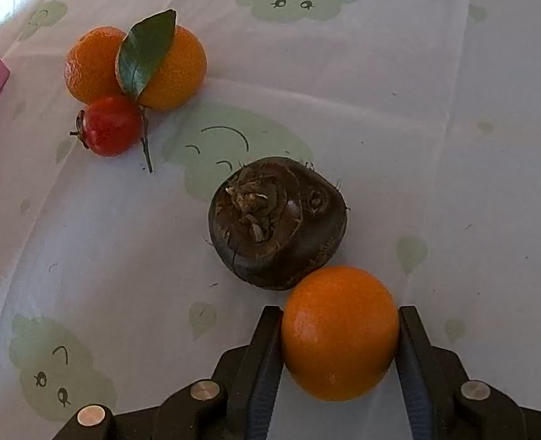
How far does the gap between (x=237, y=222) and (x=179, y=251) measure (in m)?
0.036

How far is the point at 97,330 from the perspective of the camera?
14.1 cm

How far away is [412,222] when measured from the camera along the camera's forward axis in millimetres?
129

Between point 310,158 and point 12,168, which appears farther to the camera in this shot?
point 12,168

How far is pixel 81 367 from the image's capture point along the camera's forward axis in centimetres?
13.8

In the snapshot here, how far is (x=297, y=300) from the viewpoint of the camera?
107mm

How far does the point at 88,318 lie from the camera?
14.4 cm

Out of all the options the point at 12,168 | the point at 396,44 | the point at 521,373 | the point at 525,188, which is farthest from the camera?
the point at 12,168

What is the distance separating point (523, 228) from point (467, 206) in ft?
0.076

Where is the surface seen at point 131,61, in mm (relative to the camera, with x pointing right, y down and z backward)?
(-58, -62, -138)

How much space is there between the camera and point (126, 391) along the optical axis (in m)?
0.131

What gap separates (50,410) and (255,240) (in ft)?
0.402

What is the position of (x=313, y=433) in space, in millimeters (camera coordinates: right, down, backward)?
(11, 70, -112)

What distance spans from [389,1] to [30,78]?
0.227 m

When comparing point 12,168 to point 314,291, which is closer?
point 314,291

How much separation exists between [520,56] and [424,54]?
0.048 meters

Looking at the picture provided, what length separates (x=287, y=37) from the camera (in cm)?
17.1

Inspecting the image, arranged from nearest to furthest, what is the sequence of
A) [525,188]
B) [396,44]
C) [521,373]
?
[521,373]
[525,188]
[396,44]

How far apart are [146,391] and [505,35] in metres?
0.222

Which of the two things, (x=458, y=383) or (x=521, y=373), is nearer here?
(x=458, y=383)

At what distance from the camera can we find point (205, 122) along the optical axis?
0.163m

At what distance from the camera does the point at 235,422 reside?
72mm

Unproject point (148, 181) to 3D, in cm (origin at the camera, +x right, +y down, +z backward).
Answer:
(-5.3, -1.6, -15.9)
